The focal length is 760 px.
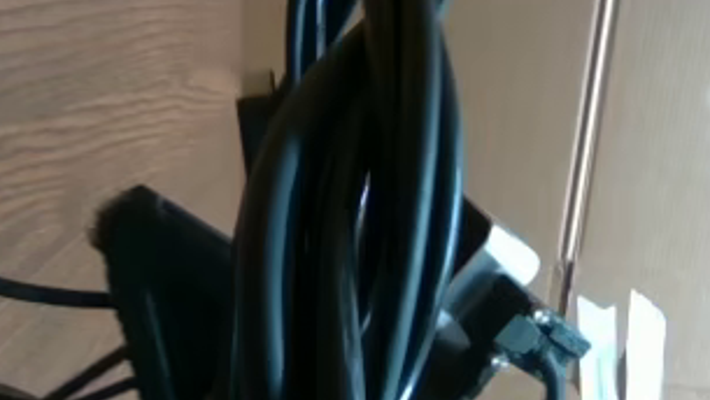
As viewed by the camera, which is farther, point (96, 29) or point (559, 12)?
point (559, 12)

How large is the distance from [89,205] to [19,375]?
0.425ft

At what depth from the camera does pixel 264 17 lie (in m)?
0.942

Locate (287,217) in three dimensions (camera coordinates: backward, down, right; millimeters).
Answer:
(-84, 2, -7)

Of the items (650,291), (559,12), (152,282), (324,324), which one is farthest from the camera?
(650,291)

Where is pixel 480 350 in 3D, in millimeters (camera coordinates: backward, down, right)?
(-228, 46, 38)

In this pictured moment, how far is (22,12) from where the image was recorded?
393 mm

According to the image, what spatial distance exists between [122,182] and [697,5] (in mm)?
715

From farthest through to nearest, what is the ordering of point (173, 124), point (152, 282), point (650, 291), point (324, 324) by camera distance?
point (650, 291), point (173, 124), point (152, 282), point (324, 324)

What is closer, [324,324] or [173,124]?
[324,324]

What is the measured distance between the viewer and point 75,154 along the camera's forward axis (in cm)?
46.8

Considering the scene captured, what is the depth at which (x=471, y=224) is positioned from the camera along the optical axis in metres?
0.239

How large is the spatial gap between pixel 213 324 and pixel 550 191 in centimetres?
82.5

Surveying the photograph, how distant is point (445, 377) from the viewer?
0.227m

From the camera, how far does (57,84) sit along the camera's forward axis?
439 millimetres

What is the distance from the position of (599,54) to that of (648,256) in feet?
0.897

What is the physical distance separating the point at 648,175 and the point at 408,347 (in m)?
0.962

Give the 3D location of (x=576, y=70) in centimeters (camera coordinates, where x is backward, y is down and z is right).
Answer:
(-94.4, -15.5, 26.9)

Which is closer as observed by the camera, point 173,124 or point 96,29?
point 96,29

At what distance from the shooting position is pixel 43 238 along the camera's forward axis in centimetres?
42.6

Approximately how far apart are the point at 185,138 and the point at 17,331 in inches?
13.31

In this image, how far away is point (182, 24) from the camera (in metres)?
0.686

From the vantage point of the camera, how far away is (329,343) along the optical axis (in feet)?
0.260
